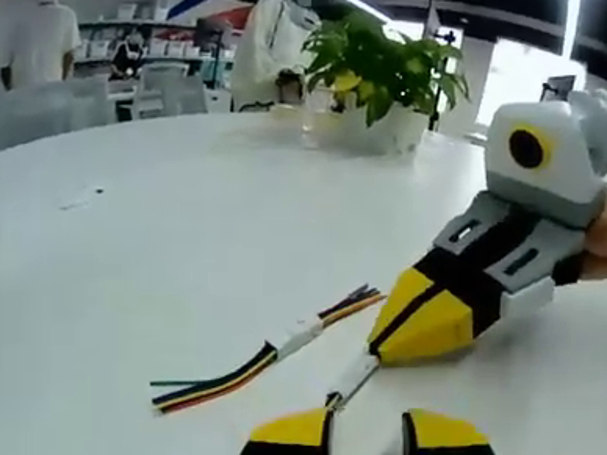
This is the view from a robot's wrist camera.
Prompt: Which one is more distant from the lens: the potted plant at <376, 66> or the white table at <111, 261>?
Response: the potted plant

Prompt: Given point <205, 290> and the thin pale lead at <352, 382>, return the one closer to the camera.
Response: the thin pale lead at <352, 382>

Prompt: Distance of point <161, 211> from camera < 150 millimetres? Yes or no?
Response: no

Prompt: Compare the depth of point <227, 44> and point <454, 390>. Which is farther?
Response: point <227, 44>

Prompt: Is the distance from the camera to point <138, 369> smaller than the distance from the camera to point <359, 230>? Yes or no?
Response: yes

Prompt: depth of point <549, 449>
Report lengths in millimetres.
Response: about 102 millimetres

